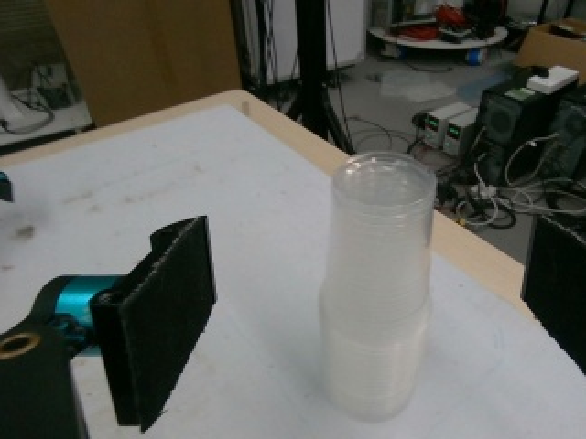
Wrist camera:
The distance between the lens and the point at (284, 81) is 2.29 metres.
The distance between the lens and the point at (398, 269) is 0.19 metres.
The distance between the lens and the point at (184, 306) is 0.09 metres.
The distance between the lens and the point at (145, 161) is 0.58 metres.
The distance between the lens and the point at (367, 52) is 2.83 metres.
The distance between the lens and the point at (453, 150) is 1.69 metres.
